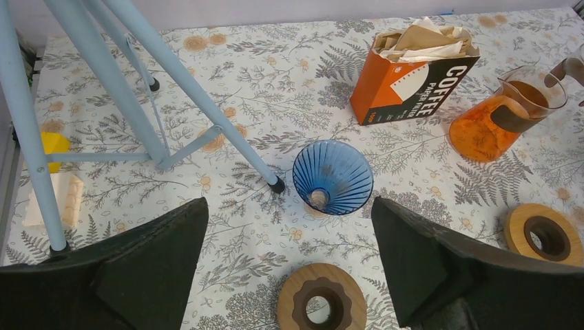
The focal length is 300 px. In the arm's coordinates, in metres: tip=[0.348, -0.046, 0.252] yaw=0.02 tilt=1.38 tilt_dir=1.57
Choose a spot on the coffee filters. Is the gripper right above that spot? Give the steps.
Coffee filters: pixel (423, 38)
Spot straight below the gripper: (271, 278)
Error right in the picture ≈ 0.176 m
Error up in the picture ≈ 0.267 m
Picture right, in the arm's axes = (cos(yaw), sin(yaw)) = (cos(0.02), sin(0.02)) = (1.000, 0.020)
Picture up, in the arm's axes = (-sin(yaw), cos(yaw)) = (-0.020, 1.000)
Move = error right × picture right + error up × picture up = 0.176 × (1.000, 0.020) + 0.267 × (-0.020, 1.000) = (0.171, 0.271) m
Target = tip + move = (0.348, -0.046) + (0.171, 0.271) = (0.519, 0.225) m
Distance to move = √(0.171² + 0.271²) = 0.320 m
Lined up (within 0.02 m)? 0.320 ≥ 0.02, so no
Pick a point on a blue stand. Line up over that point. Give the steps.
Blue stand: pixel (184, 78)
Spot straight below the gripper: (271, 278)
Error right in the picture ≈ -0.079 m
Error up in the picture ≈ 0.116 m
Picture right, in the arm's axes = (cos(yaw), sin(yaw)) = (cos(0.02), sin(0.02)) = (1.000, 0.020)
Picture up, in the arm's axes = (-sin(yaw), cos(yaw)) = (-0.020, 1.000)
Move = error right × picture right + error up × picture up = -0.079 × (1.000, 0.020) + 0.116 × (-0.020, 1.000) = (-0.081, 0.114) m
Target = tip + move = (0.348, -0.046) + (-0.081, 0.114) = (0.267, 0.068) m
Distance to move = √((-0.081)² + 0.114²) = 0.140 m
Lined up already (within 0.02 m)? 0.140 ≥ 0.02, so no
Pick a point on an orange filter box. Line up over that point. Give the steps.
Orange filter box: pixel (413, 82)
Spot straight below the gripper: (271, 278)
Error right in the picture ≈ 0.182 m
Error up in the picture ≈ 0.242 m
Picture right, in the arm's axes = (cos(yaw), sin(yaw)) = (cos(0.02), sin(0.02)) = (1.000, 0.020)
Picture up, in the arm's axes = (-sin(yaw), cos(yaw)) = (-0.020, 1.000)
Move = error right × picture right + error up × picture up = 0.182 × (1.000, 0.020) + 0.242 × (-0.020, 1.000) = (0.177, 0.246) m
Target = tip + move = (0.348, -0.046) + (0.177, 0.246) = (0.525, 0.200) m
Distance to move = √(0.177² + 0.246²) = 0.303 m
Lined up already (within 0.02 m)? 0.303 ≥ 0.02, so no
